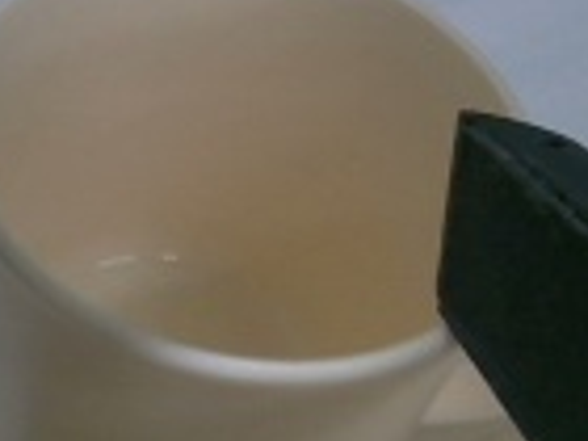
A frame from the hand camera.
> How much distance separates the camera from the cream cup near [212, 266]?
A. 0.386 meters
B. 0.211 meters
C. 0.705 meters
B
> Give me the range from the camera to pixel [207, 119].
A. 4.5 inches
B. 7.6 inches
B
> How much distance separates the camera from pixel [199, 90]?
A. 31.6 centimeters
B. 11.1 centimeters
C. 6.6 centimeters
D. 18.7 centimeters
D
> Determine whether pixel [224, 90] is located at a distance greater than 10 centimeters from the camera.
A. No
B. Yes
B
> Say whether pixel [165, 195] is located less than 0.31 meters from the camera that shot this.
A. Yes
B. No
A
